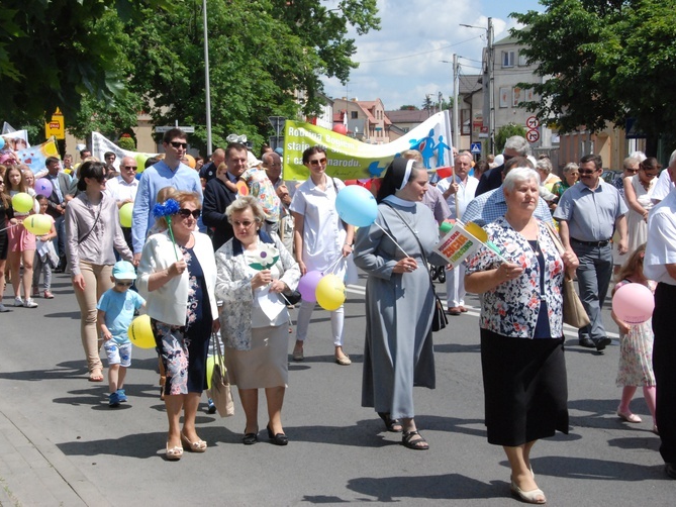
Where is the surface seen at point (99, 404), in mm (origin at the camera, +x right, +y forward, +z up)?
(-2024, 8081, -1282)

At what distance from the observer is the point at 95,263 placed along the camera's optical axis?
8781mm

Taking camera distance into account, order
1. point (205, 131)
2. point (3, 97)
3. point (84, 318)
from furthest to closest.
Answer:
point (205, 131) > point (84, 318) > point (3, 97)

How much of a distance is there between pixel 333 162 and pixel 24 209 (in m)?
4.52

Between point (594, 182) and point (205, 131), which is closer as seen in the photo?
point (594, 182)

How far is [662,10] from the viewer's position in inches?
1219

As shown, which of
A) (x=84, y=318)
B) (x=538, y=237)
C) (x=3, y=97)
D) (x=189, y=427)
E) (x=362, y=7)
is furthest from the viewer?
(x=362, y=7)

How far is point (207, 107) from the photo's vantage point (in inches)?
1657

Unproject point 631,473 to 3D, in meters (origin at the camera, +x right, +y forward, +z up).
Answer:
(1.84, 6.03, -1.38)

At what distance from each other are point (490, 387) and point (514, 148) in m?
3.47

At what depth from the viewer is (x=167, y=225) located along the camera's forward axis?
6363 millimetres

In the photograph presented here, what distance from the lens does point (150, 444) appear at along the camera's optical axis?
22.3 ft

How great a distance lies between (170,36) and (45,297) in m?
31.9

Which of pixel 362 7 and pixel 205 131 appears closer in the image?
pixel 205 131

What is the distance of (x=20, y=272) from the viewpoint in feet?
51.3

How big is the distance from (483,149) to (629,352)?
5084 cm

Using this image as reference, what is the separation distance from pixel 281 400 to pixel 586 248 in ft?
15.1

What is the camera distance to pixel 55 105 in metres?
4.87

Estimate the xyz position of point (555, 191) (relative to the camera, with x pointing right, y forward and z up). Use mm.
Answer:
(3642, 16069, 1042)

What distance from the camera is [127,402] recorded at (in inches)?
319

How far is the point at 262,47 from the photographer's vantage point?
46889 mm

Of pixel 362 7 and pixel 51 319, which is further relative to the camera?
pixel 362 7

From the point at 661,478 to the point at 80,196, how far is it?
5.60 meters
